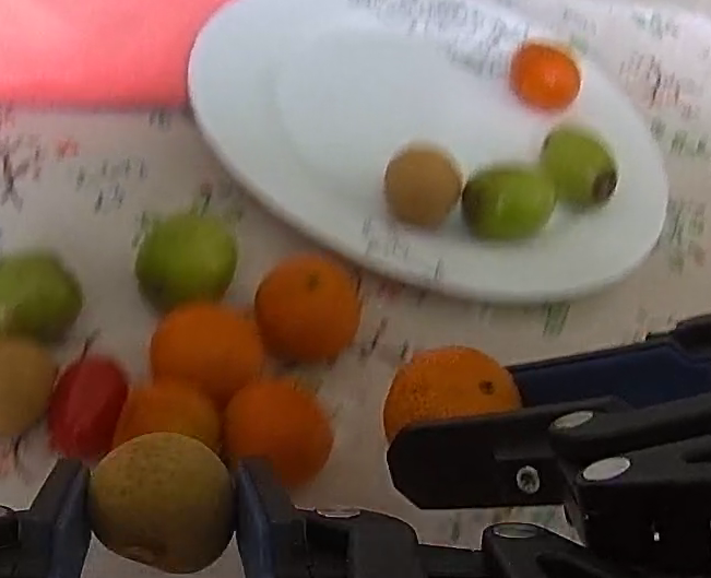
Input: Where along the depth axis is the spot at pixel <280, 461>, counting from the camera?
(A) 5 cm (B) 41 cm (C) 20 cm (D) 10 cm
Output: C
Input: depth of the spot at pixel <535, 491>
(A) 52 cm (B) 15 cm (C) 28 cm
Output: B
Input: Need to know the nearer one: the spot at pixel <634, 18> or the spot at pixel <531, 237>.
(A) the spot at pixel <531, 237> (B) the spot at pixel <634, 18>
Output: A
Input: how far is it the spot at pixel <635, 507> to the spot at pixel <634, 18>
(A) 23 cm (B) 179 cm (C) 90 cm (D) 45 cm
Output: D
